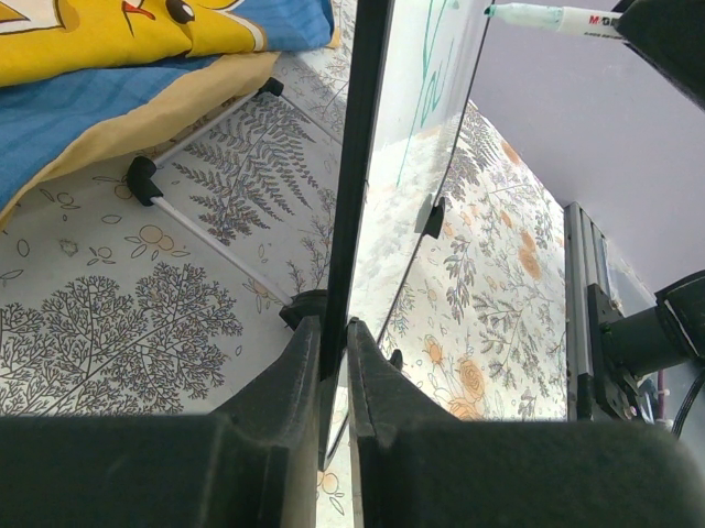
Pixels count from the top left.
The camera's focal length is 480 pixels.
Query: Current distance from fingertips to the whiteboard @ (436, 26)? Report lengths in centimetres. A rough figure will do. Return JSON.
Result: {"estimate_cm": 9}
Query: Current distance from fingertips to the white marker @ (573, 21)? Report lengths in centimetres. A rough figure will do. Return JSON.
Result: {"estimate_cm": 16}
